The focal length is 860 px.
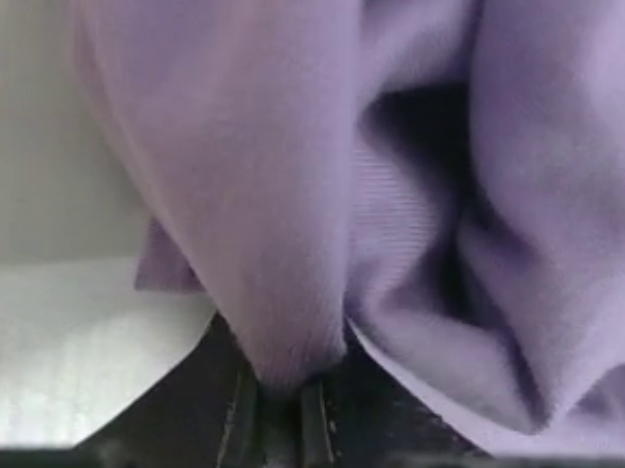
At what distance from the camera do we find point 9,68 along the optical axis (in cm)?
12.2

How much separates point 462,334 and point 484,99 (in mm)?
38

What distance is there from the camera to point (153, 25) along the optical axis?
0.364 ft

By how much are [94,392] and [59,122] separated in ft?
0.168

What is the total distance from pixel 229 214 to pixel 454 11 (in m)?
0.049

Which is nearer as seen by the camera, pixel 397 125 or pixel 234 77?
pixel 234 77

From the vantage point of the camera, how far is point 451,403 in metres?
0.140

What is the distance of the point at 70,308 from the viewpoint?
0.144 metres

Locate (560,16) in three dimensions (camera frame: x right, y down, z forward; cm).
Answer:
(3.6, -3.2, 12.4)

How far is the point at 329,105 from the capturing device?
104 mm

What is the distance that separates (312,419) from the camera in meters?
0.089

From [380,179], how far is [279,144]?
0.101ft

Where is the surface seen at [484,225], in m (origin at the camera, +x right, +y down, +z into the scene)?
(0.028, -0.002, 0.142)

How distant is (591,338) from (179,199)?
6.8cm

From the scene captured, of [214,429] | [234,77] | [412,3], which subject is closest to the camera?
[214,429]

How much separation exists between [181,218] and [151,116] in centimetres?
1.4

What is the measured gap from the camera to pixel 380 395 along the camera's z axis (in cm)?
9.3

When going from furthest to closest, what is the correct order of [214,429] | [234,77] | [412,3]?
[412,3]
[234,77]
[214,429]

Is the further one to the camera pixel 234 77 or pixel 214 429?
pixel 234 77

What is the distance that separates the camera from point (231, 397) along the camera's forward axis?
0.093 m

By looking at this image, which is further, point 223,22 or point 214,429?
point 223,22

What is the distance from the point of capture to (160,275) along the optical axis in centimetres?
14.2

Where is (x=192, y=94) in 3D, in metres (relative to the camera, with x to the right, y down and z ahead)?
(-0.015, -0.018, 0.109)
